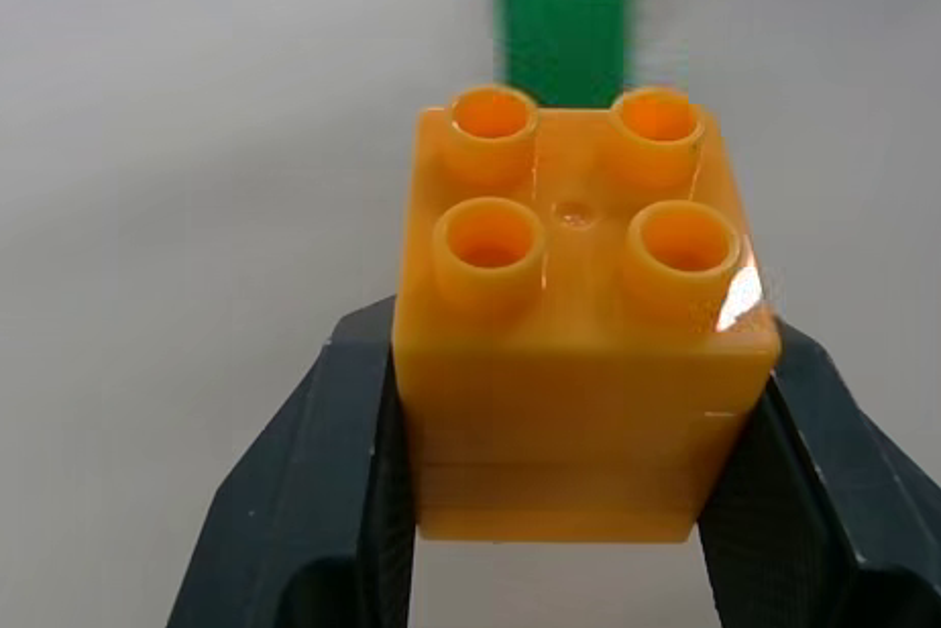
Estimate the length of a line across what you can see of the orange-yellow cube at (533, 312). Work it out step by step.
True size ≈ 3.2 cm
Edges: (396, 312), (770, 312)
Size in the image = 770 - 396 = 374 px
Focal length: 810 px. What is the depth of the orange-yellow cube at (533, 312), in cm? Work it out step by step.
Depth = focal length · true size / size in the image = 810 · 3.2 / 374 = 6.9 cm
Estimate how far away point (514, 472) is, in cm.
7.8
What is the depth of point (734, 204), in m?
0.08
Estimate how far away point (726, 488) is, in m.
0.08
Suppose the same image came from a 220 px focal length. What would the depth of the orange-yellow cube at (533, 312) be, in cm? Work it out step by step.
Depth = focal length · true size / size in the image = 220 · 3.2 / 374 = 1.9 cm
